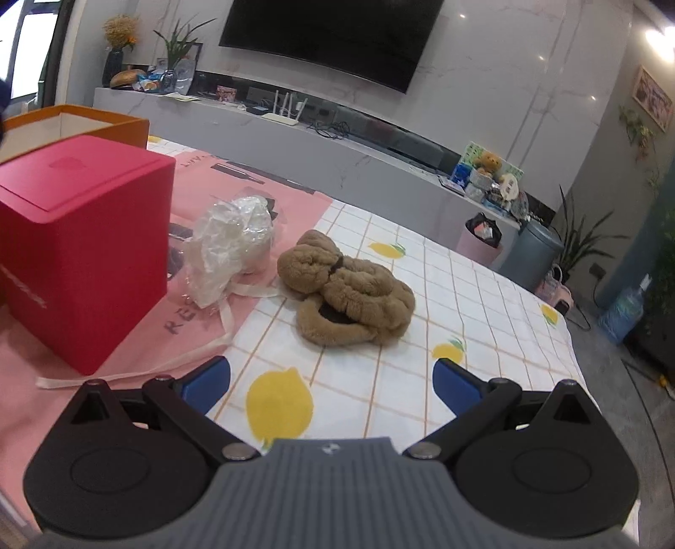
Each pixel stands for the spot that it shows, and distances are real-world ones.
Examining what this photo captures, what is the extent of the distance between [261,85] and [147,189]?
1885mm

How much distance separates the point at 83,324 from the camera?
5.39 inches

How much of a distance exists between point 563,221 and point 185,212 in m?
2.080

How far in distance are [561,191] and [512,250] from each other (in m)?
0.591

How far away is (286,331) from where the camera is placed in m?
0.263

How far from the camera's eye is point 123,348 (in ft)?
0.618

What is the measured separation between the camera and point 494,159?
1498 mm

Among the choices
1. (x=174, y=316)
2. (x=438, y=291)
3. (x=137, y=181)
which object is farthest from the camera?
(x=438, y=291)

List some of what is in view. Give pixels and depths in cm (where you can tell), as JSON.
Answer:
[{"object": "red lidded cube box", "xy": [80, 249], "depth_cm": 11.8}, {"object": "worktop", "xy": [484, 295], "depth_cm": 43.8}, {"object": "pink printed sheet", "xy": [236, 181], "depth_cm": 46.1}, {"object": "crumpled clear plastic wrapper", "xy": [230, 243]}]

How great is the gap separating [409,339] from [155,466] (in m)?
0.283

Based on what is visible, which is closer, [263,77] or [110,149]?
[110,149]

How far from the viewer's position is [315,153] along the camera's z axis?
1.539 metres

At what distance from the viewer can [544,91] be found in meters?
1.241

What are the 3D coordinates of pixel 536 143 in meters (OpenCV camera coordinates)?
(1.185, -0.823, 1.424)

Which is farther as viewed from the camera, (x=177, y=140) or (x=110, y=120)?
(x=177, y=140)

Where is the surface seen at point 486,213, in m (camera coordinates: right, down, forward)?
(0.801, -0.372, 1.480)

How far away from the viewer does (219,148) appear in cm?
162.0

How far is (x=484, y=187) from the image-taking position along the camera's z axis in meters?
1.532
